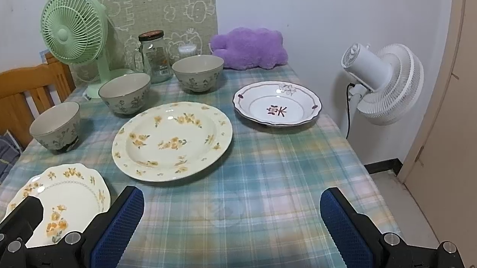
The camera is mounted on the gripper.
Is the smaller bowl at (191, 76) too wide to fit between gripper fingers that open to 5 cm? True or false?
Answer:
true
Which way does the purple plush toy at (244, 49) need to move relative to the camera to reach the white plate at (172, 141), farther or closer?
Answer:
closer
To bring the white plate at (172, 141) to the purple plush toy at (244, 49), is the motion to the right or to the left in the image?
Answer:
right
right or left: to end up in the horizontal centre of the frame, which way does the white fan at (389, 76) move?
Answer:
left
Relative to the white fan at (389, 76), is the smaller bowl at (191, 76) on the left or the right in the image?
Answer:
left
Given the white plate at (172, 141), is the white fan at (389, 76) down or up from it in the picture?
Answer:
up
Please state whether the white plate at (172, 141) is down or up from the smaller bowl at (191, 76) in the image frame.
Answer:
down
